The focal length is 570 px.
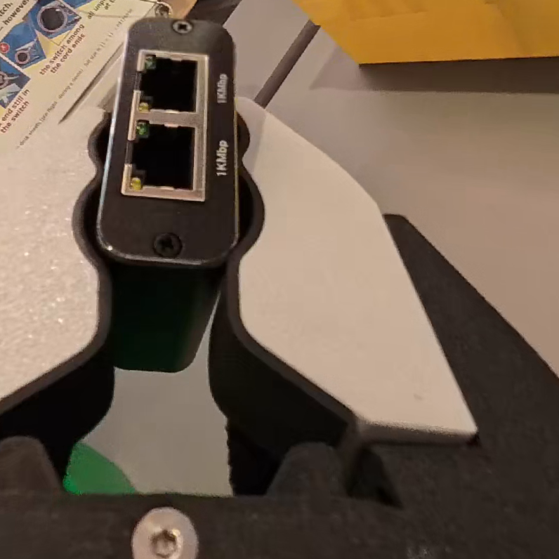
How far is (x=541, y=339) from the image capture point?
277 mm

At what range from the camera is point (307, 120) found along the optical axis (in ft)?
1.450

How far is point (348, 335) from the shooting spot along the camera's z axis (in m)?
0.080

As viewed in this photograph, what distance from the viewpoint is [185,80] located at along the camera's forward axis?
99 mm

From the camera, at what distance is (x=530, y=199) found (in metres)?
0.308

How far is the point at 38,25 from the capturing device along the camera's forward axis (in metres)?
0.337

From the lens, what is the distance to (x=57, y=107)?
0.345m

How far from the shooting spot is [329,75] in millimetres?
456
